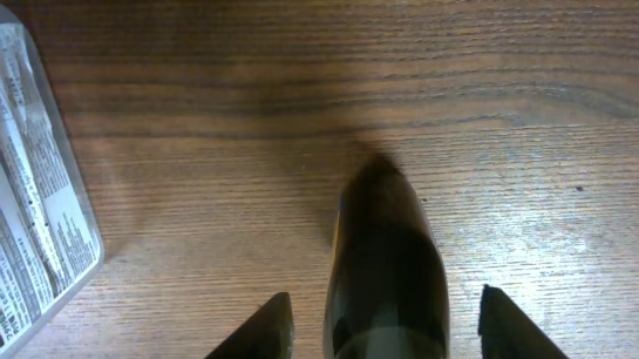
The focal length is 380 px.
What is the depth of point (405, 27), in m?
0.137
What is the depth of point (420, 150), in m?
0.153
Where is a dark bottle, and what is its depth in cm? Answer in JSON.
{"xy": [387, 304], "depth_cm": 8.4}
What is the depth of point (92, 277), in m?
0.170
